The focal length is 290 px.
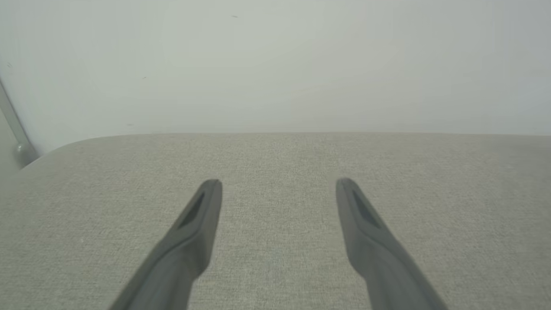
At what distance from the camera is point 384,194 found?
1.013 feet

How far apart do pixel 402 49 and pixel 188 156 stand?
480 mm

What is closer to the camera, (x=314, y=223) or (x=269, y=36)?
(x=314, y=223)

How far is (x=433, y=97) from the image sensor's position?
63.5 centimetres

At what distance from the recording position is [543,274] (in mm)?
212

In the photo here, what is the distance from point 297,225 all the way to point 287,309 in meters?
0.08

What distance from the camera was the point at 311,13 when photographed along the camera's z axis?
0.57 metres

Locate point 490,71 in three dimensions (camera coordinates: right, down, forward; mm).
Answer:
(468, -182, 600)

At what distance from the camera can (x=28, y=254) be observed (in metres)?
0.26

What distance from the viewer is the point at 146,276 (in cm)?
6.8

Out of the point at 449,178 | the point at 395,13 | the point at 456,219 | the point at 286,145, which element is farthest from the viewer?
the point at 395,13

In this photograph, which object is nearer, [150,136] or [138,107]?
[150,136]

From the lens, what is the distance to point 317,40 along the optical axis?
59.5cm

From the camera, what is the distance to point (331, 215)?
0.28 metres

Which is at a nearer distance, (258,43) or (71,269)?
(71,269)

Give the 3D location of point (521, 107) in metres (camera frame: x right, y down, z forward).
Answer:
(0.572, -0.111, 0.632)

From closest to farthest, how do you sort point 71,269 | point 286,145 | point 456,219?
1. point 71,269
2. point 456,219
3. point 286,145

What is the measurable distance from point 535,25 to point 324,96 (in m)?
0.45

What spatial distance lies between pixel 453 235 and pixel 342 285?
4.78 inches

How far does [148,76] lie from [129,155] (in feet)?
1.01

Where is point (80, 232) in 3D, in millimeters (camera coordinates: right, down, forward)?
(-188, 74, 278)

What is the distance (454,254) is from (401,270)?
219mm

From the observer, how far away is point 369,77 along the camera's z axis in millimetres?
623
